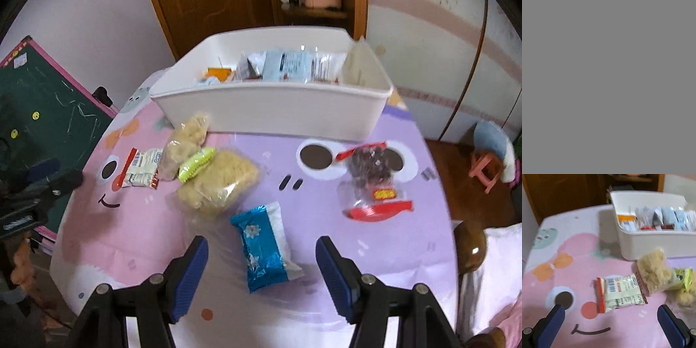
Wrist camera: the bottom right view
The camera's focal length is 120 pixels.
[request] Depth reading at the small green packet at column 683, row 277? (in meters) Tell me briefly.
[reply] Depth: 0.187 m.
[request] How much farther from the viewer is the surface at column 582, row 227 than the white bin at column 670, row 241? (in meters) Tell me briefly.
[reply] Looks like 0.162 m.
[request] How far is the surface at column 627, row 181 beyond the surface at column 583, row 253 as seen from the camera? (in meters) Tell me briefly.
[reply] Approximately 0.912 m.
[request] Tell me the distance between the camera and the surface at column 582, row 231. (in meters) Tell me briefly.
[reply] Somewhere near 0.374 m.
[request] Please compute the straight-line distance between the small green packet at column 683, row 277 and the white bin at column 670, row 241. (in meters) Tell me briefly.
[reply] Around 0.081 m, point to point.
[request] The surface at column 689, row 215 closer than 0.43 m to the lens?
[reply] Yep.
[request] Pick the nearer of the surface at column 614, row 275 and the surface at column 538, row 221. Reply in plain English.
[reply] The surface at column 614, row 275, by the look of it.
